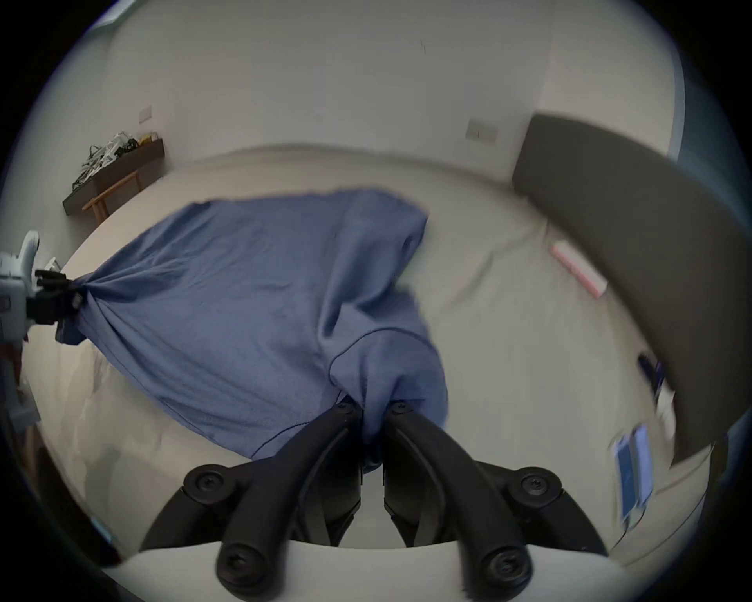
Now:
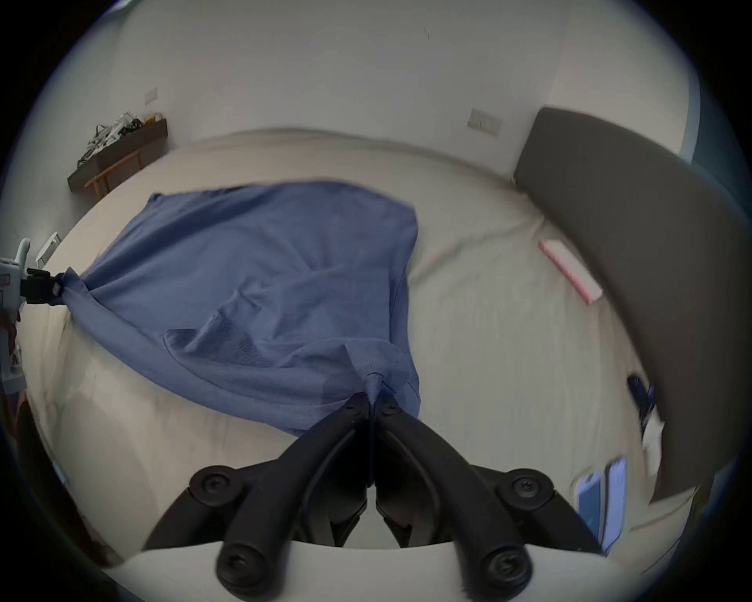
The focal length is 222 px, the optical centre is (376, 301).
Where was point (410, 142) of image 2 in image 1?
[411, 154]
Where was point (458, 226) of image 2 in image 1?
[482, 238]
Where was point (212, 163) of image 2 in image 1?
[222, 183]
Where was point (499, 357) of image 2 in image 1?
[542, 353]
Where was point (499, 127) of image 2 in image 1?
[495, 135]
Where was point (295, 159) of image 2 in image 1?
[311, 177]
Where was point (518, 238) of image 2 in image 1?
[532, 244]
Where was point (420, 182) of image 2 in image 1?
[436, 196]
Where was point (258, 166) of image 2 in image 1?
[275, 185]
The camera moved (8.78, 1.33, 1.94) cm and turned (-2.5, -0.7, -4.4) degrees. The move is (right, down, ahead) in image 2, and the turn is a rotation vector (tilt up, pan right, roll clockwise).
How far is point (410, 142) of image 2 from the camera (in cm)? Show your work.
In image 1: (411, 154)
Lens distortion: too large to triangulate
Depth ≈ 94.5 cm
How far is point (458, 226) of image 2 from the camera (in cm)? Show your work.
In image 1: (482, 238)
Lens distortion: too large to triangulate
Depth ≈ 42.8 cm
